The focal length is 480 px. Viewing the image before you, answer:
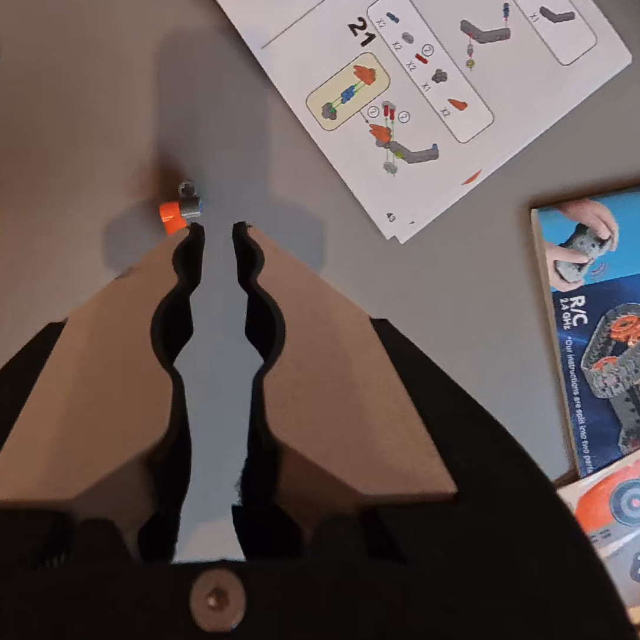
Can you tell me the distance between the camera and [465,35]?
0.20 meters

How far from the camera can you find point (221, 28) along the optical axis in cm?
18.6

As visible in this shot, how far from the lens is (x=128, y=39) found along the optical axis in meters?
0.18

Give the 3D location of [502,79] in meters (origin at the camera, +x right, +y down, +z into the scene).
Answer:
(0.075, -0.104, 0.211)

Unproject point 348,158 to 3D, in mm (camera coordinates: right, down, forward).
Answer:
(10, -71, 205)

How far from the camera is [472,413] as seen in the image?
8.4cm

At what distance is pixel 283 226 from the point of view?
0.676 feet

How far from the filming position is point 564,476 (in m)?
0.25

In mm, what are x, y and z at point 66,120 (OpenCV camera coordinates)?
(-109, -86, 179)

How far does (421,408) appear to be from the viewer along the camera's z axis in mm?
83

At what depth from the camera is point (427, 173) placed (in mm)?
212

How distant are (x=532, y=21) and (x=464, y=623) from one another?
0.23 meters

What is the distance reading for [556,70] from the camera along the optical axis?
0.21m
